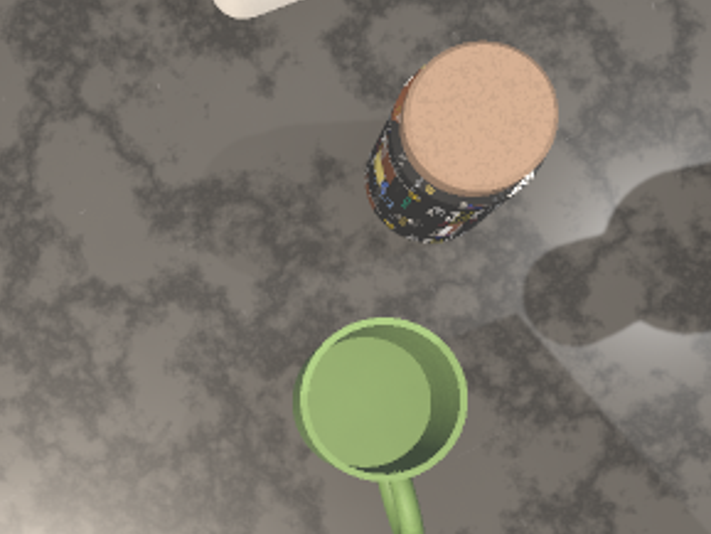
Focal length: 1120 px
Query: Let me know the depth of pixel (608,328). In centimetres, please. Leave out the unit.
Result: 56.8
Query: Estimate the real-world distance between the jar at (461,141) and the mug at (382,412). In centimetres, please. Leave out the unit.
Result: 15.3
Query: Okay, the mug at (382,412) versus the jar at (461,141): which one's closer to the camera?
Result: jar
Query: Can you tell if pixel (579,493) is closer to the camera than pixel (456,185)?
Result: no
